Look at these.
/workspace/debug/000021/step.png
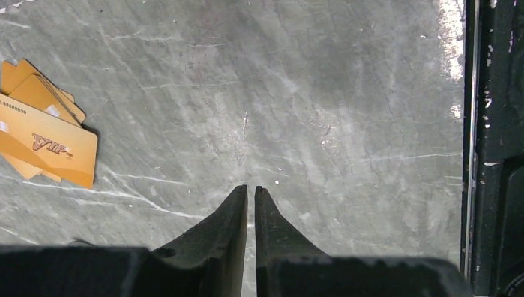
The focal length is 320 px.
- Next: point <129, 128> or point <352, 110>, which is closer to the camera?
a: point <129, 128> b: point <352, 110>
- b: point <352, 110>
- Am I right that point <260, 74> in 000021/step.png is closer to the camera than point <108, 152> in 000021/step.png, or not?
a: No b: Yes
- b: Yes
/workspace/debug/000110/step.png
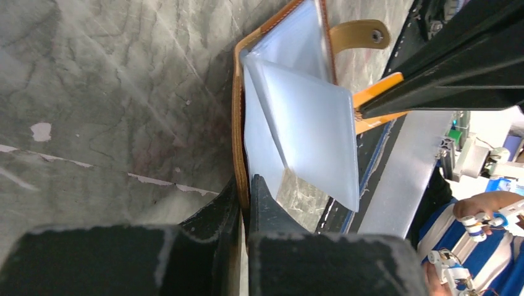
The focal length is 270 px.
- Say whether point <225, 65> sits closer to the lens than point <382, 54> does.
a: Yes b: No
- a: Yes
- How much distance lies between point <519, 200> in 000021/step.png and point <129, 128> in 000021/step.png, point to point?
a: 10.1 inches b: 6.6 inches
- a: 10.1 inches
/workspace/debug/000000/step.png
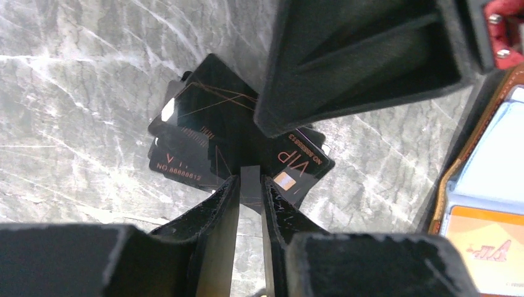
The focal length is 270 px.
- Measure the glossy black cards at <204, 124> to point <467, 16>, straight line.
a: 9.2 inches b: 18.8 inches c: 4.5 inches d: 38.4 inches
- c: 4.5 inches
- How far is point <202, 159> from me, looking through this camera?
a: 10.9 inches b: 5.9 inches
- b: 5.9 inches
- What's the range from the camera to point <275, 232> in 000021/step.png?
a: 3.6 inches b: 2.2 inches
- a: 3.6 inches
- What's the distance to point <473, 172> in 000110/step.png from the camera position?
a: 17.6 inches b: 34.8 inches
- b: 34.8 inches
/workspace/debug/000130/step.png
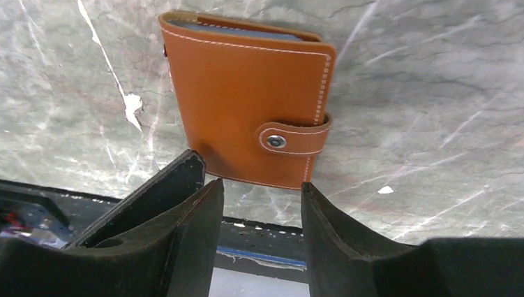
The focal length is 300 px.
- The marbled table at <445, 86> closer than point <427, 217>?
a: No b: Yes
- b: Yes
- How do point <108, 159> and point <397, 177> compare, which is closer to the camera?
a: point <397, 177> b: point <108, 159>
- a: point <397, 177>
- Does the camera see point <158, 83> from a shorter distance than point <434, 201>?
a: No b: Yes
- b: Yes
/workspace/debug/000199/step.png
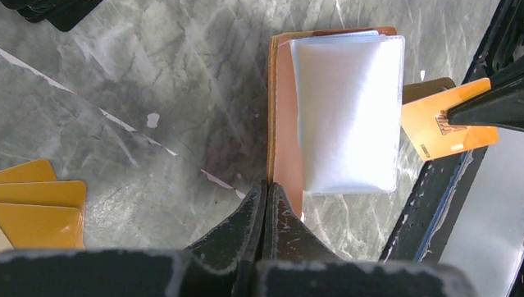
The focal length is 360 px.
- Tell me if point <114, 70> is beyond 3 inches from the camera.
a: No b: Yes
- b: Yes
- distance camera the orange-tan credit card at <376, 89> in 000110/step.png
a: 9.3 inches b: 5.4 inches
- b: 5.4 inches
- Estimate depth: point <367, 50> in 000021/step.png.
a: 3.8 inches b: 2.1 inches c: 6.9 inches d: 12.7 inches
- c: 6.9 inches
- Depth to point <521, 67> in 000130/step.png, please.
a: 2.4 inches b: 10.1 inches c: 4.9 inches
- c: 4.9 inches
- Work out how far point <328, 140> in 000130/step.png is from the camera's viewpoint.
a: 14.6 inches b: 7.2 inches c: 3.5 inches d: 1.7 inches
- b: 7.2 inches
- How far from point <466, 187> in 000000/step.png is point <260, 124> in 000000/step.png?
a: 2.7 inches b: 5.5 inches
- b: 5.5 inches
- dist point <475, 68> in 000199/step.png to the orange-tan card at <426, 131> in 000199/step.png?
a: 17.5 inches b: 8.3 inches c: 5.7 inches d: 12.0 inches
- b: 8.3 inches
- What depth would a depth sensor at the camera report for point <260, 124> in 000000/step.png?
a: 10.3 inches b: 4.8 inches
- b: 4.8 inches
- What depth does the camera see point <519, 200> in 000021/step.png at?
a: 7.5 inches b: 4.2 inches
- a: 7.5 inches
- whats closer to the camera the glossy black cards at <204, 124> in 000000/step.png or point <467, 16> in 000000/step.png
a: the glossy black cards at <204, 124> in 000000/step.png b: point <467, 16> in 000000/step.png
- b: point <467, 16> in 000000/step.png
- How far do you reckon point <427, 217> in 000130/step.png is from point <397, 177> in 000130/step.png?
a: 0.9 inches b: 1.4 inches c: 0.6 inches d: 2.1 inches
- d: 2.1 inches
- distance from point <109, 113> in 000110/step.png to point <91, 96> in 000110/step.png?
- 0.4 inches
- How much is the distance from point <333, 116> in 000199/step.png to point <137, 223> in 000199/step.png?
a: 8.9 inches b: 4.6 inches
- b: 4.6 inches
